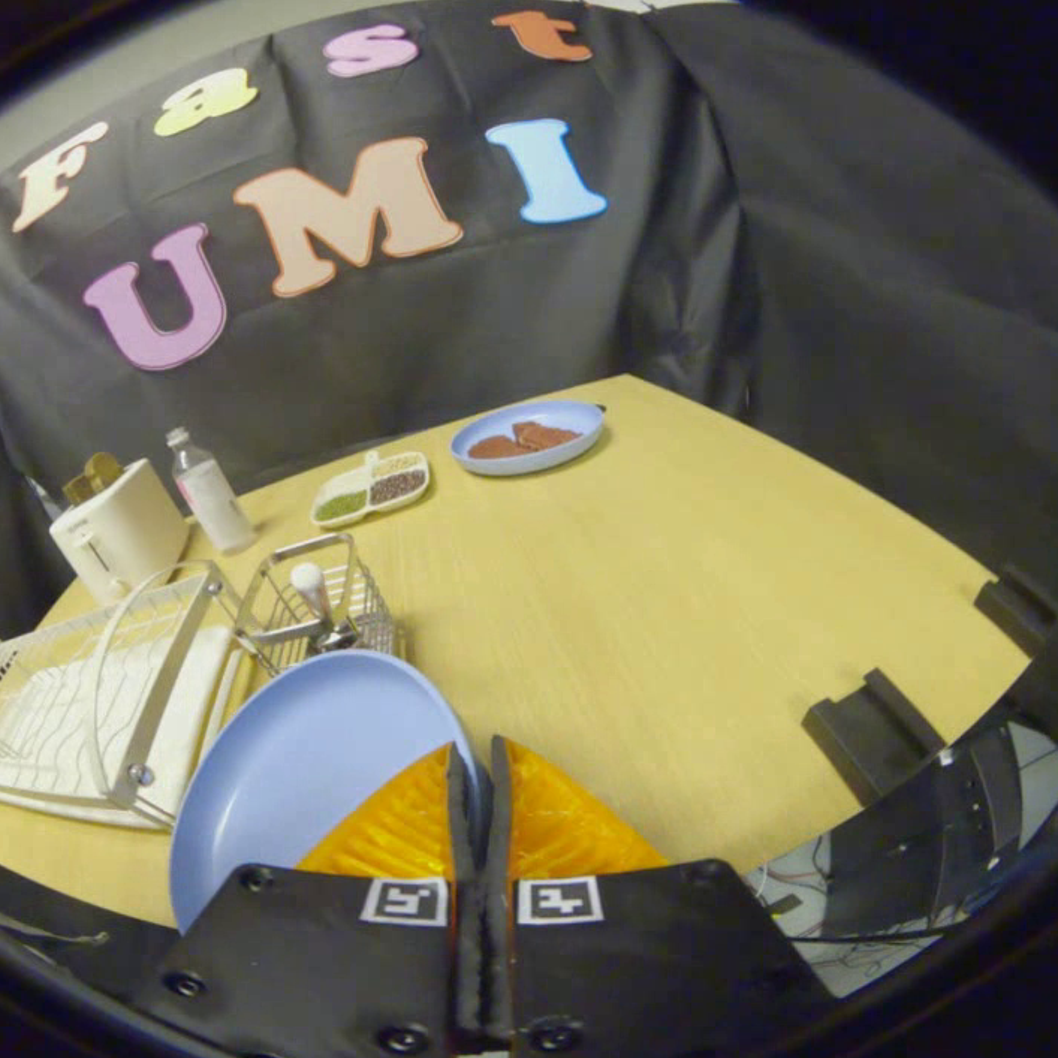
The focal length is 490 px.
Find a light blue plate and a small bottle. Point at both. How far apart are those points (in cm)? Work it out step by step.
Light blue plate: pixel (558, 413), depth ≈ 63.7 cm
Small bottle: pixel (199, 473), depth ≈ 51.5 cm
Gap in the image plane ≈ 45.8 cm
Depth gap = 63.7 − 51.5 = 12.2 cm
Distance = √(gap in the image plane² + depth gap²) = √(45.8² + 12.2²) = 47.4 cm
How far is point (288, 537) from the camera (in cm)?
57.4
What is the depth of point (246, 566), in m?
0.544
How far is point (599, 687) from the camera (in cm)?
29.5
